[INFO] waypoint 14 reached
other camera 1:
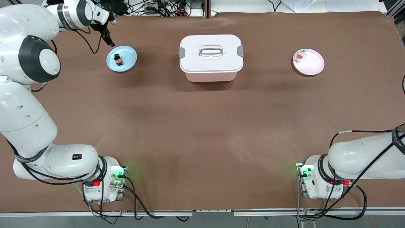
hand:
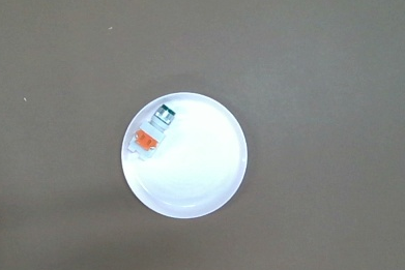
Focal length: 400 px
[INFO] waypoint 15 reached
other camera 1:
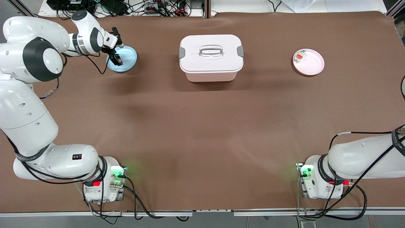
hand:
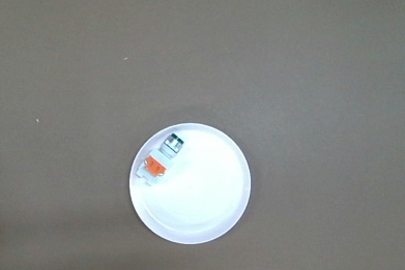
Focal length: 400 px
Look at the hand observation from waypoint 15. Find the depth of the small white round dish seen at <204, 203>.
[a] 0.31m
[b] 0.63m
b
